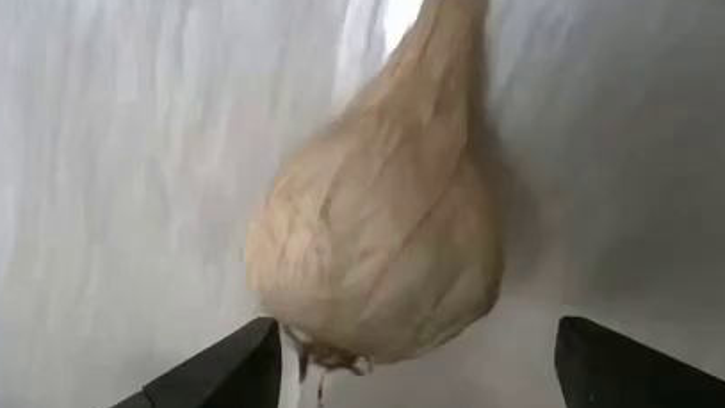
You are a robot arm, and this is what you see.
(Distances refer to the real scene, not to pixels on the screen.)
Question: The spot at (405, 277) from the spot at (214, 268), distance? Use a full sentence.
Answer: The estimated distance from the spot at (214, 268) to the spot at (405, 277) is 6.6 centimetres.

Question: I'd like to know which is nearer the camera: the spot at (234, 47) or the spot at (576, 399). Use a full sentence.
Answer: Depth-wise, of the spot at (234, 47) and the spot at (576, 399), the nearer is the spot at (576, 399).

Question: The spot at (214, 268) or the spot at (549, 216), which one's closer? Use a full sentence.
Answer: For the spot at (549, 216) versus the spot at (214, 268), closer to the camera is the spot at (549, 216).

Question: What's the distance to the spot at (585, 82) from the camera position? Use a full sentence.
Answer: The camera is separated from the spot at (585, 82) by 11.7 centimetres.

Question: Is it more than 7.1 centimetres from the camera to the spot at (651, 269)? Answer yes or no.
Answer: Yes.

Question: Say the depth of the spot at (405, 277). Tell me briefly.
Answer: The depth of the spot at (405, 277) is 10.1 centimetres.

